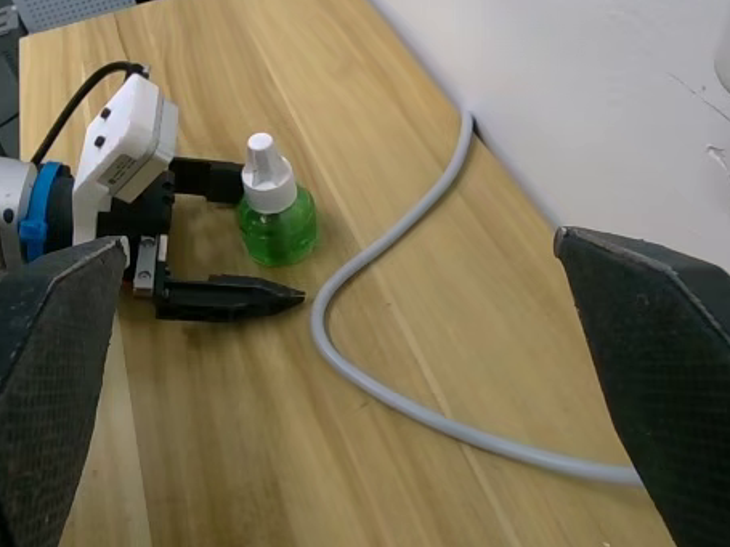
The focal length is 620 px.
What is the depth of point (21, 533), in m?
0.063
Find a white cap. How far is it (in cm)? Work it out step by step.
Location: (270, 188)
Edges: (263, 134), (273, 212)
Size in pixels = sqrt((273 - 263)**2 + (212 - 134)**2) = 79 px
Real size ~ 4.4 cm
Distance from the camera = focal length * real size / size in pixels = 620 * 4.4 / 79 = 34.5 cm
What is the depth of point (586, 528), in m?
0.245
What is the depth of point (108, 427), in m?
0.307
